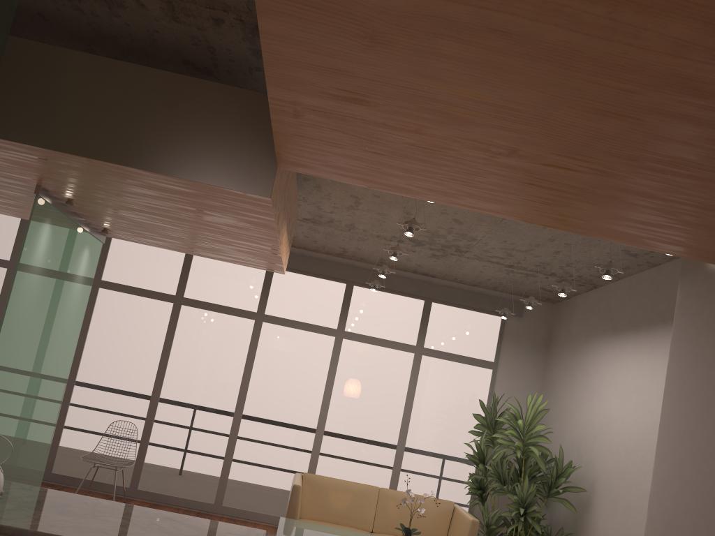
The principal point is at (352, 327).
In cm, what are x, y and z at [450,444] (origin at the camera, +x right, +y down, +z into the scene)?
(121, 145, 767)

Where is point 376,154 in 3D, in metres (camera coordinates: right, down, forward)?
(0.11, -0.82, 2.91)

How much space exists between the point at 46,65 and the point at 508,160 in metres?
2.51

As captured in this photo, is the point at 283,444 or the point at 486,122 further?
the point at 283,444

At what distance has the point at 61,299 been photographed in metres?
4.76

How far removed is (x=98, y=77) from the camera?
131 inches

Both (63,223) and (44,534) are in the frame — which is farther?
(63,223)

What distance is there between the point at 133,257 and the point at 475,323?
436cm

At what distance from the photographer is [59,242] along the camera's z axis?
4.53 meters

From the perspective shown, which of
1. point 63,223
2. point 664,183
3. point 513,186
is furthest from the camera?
point 63,223

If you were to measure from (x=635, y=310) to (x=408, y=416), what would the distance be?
2977mm

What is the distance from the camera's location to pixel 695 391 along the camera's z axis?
11.6ft

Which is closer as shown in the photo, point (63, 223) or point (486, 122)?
point (486, 122)

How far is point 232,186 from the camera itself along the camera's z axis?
3327mm

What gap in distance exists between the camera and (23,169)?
3.76 meters

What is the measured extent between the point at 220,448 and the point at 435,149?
560 centimetres

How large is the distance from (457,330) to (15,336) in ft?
16.9

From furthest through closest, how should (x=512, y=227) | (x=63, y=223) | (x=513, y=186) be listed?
(x=512, y=227) → (x=63, y=223) → (x=513, y=186)

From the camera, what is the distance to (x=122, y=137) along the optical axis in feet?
10.9

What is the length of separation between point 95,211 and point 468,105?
3185 mm

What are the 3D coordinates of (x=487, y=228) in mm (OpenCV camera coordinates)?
(1213, -894, 5545)

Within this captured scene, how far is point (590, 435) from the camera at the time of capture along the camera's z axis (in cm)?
625

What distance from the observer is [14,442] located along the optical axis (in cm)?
448
